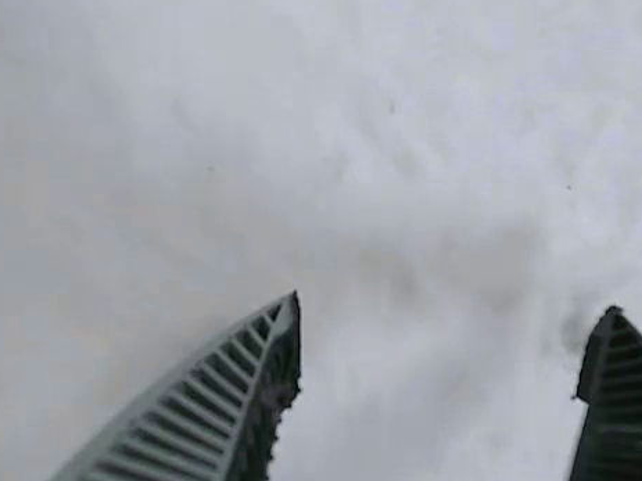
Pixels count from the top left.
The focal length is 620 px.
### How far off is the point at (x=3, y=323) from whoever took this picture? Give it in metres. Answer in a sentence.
Along the camera's viewing axis, the point at (x=3, y=323) is 0.143 m out.

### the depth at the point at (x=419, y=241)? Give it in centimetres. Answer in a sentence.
The point at (x=419, y=241) is at a depth of 13.4 cm.

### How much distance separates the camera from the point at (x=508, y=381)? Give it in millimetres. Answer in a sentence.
The z-distance from the camera to the point at (x=508, y=381) is 135 mm.

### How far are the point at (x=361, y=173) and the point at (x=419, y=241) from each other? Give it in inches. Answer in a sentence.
Measured point to point, the point at (x=361, y=173) and the point at (x=419, y=241) are 0.8 in apart.

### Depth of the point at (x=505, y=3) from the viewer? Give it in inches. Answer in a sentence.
The estimated depth of the point at (x=505, y=3) from the camera is 5.0 in.

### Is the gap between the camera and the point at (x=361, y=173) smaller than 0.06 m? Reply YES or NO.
NO

